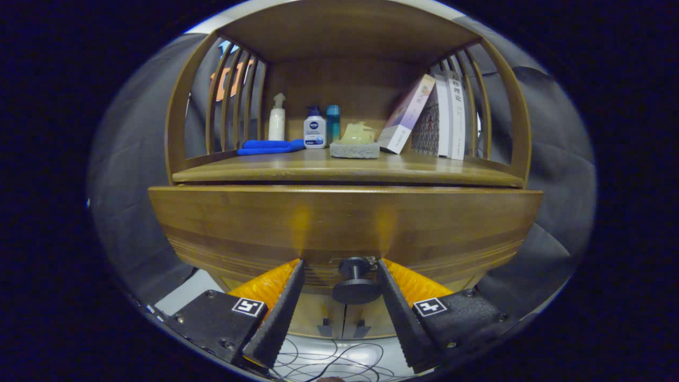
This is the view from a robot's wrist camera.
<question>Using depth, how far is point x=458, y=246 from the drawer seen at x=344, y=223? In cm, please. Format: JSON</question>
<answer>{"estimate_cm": 13.1}</answer>
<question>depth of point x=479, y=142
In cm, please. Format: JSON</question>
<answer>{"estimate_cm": 24.8}</answer>
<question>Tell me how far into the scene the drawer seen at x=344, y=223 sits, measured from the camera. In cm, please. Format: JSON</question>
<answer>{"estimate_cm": 13.7}</answer>
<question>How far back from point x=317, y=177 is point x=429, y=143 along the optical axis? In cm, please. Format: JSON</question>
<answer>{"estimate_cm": 20.7}</answer>
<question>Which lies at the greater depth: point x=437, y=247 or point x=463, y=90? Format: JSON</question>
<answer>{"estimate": "point x=463, y=90"}</answer>
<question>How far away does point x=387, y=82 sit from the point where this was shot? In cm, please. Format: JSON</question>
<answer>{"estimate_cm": 39.2}</answer>
